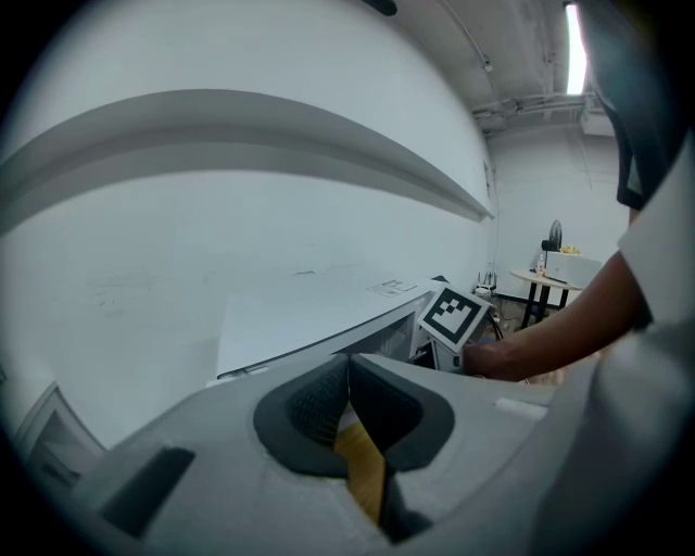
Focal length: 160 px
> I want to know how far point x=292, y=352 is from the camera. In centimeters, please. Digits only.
16.4
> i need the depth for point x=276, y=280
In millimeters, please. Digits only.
513
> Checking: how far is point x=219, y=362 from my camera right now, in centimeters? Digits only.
13.4
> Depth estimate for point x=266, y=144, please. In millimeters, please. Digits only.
416
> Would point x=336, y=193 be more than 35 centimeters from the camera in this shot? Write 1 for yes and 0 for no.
1
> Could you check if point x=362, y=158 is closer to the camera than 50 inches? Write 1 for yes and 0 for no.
1
